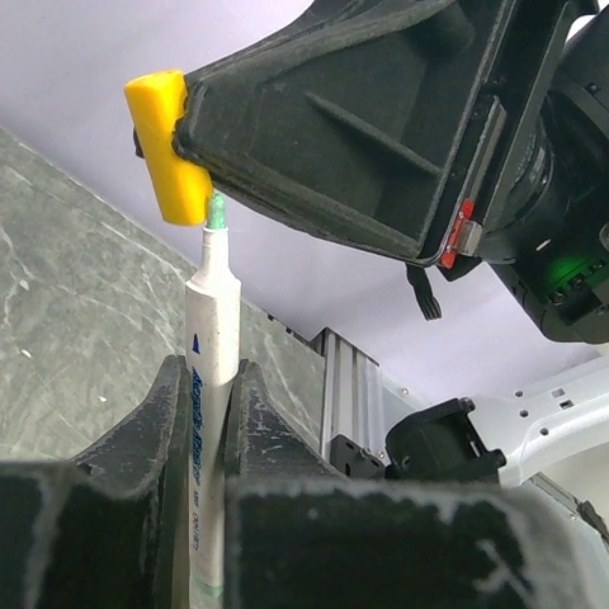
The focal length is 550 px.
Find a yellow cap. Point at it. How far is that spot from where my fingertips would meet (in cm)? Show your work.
Where the fingertips would meet: at (221, 372), depth ≈ 14.9 cm
Yellow cap: at (156, 89), depth ≈ 10.3 cm
Forward = object depth - fingertip depth = 10.3 - 14.9 = -4.6 cm
Right of the fingertips ≈ -1.0 cm
Down from the fingertips ≈ -5.9 cm
Straight-line distance = √(forward² + right² + down²) = √((-4.6)² + (-1.0)² + (-5.9)²) = 7.5 cm
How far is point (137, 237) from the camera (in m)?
0.618
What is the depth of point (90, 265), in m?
0.534
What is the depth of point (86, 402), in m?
0.418
